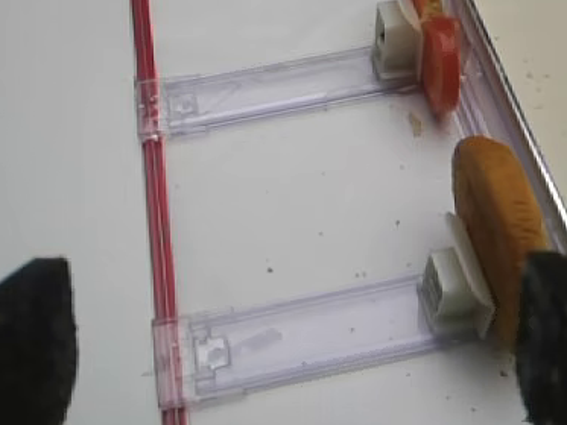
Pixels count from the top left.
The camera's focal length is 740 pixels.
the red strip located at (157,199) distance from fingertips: 26.5 cm
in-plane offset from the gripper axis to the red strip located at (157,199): Left by 6.7 cm, down by 9.8 cm
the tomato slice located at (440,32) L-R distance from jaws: Right by 7.1 cm
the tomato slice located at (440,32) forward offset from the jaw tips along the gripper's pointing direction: 24.0 cm
